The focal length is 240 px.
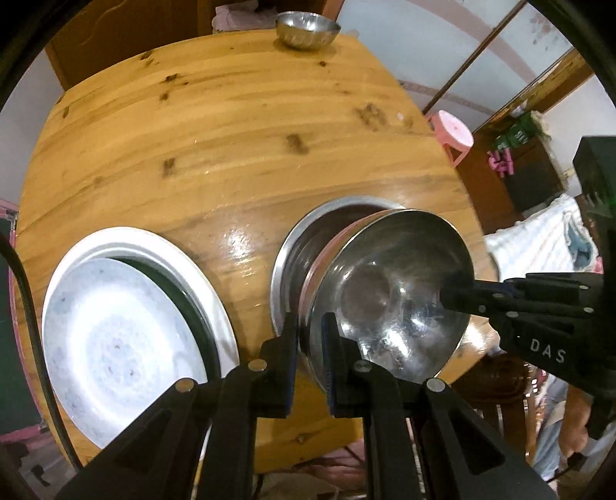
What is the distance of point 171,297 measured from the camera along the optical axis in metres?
0.151

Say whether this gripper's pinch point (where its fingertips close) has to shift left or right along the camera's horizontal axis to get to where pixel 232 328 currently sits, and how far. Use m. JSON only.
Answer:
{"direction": "left", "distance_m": 0.060}

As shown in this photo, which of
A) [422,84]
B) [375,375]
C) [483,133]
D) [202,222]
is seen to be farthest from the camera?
[483,133]

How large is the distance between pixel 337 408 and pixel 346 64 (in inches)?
17.54

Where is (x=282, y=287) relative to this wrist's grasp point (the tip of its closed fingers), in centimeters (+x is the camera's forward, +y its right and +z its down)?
(2.9, -1.6, -1.7)

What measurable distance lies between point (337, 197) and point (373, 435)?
21.1 cm

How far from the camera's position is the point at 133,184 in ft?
0.612

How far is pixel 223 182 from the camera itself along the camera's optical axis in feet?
0.678

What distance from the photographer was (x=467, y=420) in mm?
45

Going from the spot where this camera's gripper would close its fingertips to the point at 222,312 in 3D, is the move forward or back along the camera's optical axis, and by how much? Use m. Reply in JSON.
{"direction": "forward", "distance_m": 0.037}

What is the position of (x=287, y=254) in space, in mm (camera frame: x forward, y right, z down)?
(161, -12, -5)

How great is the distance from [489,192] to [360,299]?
5.984 ft

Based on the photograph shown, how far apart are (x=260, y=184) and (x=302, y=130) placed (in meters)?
0.087

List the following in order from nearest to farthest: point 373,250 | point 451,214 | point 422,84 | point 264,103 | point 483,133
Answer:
point 373,250 < point 264,103 < point 451,214 < point 422,84 < point 483,133

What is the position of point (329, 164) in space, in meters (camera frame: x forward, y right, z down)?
(0.235, 0.025, -0.103)

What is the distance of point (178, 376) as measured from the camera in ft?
0.502

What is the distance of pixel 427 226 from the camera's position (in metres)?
0.130

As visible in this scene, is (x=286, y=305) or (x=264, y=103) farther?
(x=264, y=103)

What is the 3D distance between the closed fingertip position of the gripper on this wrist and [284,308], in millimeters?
32

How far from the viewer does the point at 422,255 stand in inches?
5.72

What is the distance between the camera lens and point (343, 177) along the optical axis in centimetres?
23.4

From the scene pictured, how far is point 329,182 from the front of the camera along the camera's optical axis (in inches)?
9.04

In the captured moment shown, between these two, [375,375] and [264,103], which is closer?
[375,375]

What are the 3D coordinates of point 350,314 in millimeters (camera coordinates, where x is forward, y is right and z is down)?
(150, 29, 35)

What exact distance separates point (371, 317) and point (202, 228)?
15.7 centimetres

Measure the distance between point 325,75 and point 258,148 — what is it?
186 mm

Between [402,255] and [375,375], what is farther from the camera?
[402,255]
